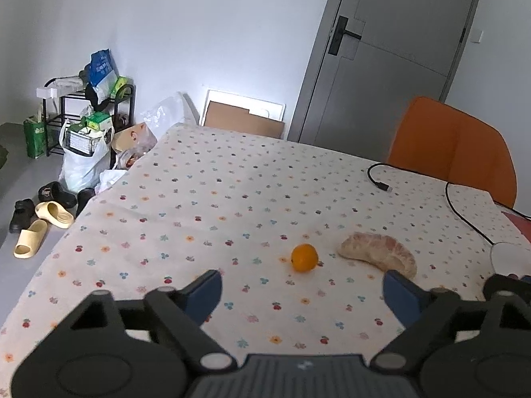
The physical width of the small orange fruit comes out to 3 centimetres.
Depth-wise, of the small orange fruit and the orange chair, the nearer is the small orange fruit.
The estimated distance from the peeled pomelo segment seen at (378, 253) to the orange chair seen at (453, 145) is 66 centimetres.
